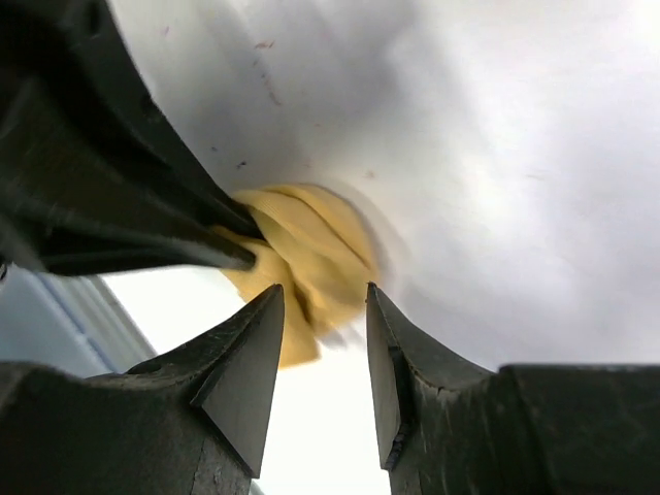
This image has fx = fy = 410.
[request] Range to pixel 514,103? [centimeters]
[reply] 12.1 cm or so.
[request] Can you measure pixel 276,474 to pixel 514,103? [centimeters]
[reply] Somewhere around 29.6 cm.
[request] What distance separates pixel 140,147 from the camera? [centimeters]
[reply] I'd say 12.1 cm.
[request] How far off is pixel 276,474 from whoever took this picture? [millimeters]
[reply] Maybe 301 mm.
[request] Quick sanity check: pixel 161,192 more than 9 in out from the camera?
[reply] nope
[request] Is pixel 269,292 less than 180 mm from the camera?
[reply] yep
